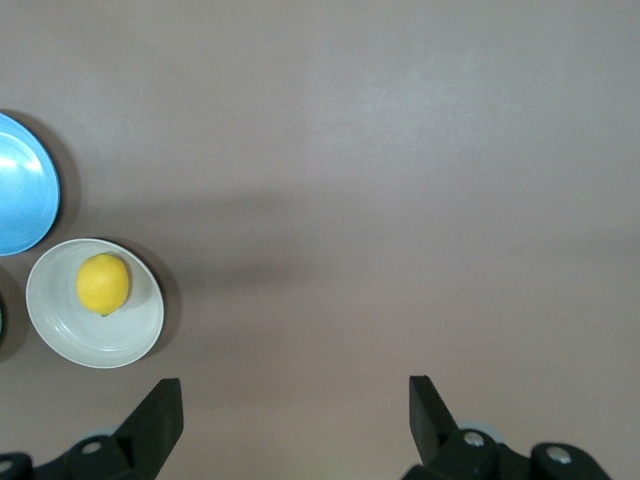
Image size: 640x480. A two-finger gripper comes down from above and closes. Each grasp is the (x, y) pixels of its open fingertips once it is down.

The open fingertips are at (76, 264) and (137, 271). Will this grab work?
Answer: Yes

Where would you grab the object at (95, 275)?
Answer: [[86, 255], [130, 304]]

